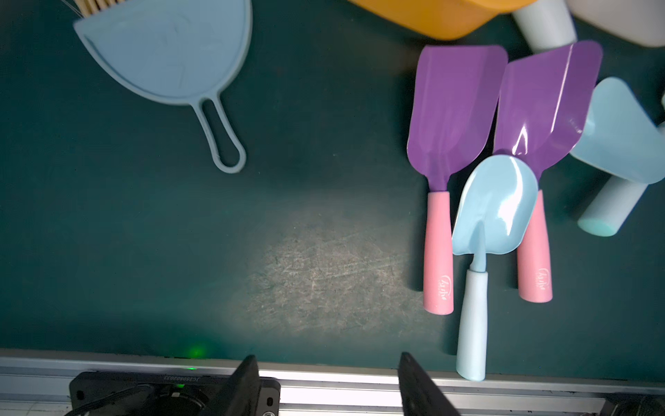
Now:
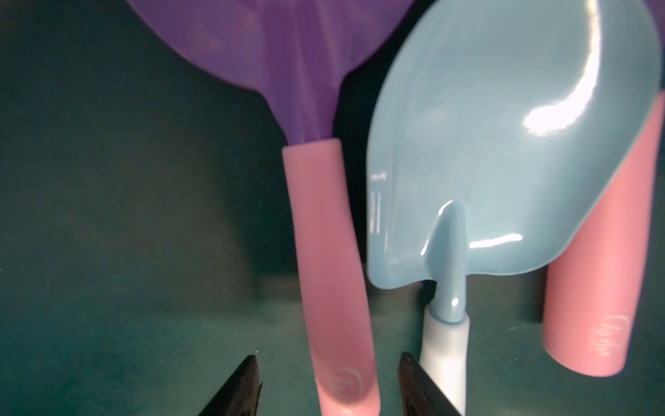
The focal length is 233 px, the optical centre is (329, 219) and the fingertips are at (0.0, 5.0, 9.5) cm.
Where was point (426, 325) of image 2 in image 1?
[468, 276]
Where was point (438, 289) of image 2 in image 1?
[474, 257]
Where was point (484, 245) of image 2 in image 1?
[491, 241]
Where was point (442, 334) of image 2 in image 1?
[475, 277]
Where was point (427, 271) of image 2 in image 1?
[470, 249]
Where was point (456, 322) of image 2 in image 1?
[482, 272]
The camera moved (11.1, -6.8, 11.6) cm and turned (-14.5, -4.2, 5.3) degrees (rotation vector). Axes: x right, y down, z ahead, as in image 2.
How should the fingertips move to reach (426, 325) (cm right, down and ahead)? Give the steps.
In image 1: (468, 276)
Lens distortion: small
Without the rotation = (468, 276) rotated by (14.5, 4.2, -5.3) degrees = (491, 203)
Parallax in y = 203 - 325 = -122 px
Pixels from centre = 203 - 219 = -16 px
Depth = (focal length · move down - pixels from centre · move ahead) / parallax = (233 · (-6.8) - (-16) · 11.6) / (-122) = (-1584.4 - (-185.6)) / (-122) = -1398.8 / (-122) = 11.5 cm
Right of the camera ≈ 4.8 cm
Down from the camera ≈ 4.9 cm
From the fingertips = (right, down, depth) - fingertips = (4.8, 4.9, 11.5) - (0.0, 5.0, 9.5) = (4.8, -0.1, 2.0) cm
If I closed now, would that point be between the fingertips? no
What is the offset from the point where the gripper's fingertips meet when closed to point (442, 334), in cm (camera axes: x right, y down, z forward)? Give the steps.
In image 1: (475, 277)
Lens distortion: small
Without the rotation = (475, 277) rotated by (14.5, 4.2, -5.3) degrees = (498, 204)
Parallax in y = 204 - 334 = -130 px
Pixels from centre = 204 - 219 = -15 px
Depth = (focal length · move down - pixels from centre · move ahead) / parallax = (233 · (-6.8) - (-15) · 11.6) / (-130) = (-1584.4 - (-174)) / (-130) = -1410.4 / (-130) = 10.8 cm
Right of the camera ≈ 5.3 cm
Down from the camera ≈ 5.0 cm
From the fingertips = (right, down, depth) - fingertips = (5.3, 5.0, 10.8) - (0.0, 5.0, 9.5) = (5.3, 0.0, 1.3) cm
If I closed now, would that point be between the fingertips? no
